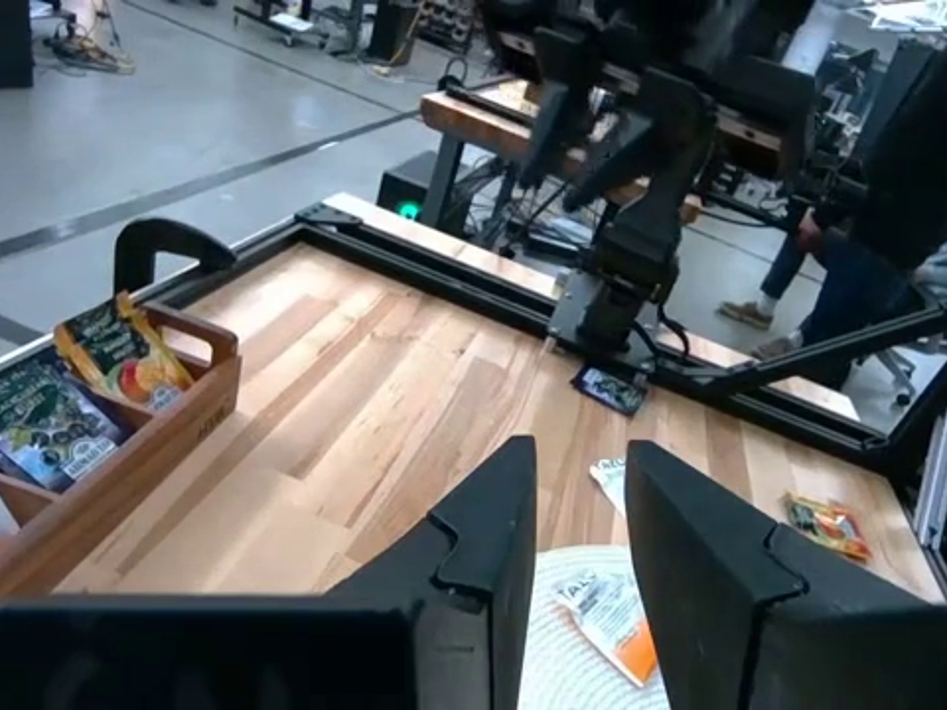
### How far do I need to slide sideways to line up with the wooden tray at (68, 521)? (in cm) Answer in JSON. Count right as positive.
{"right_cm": -24.3}

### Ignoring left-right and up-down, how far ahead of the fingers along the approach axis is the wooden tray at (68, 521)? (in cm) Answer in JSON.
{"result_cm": 17.1}

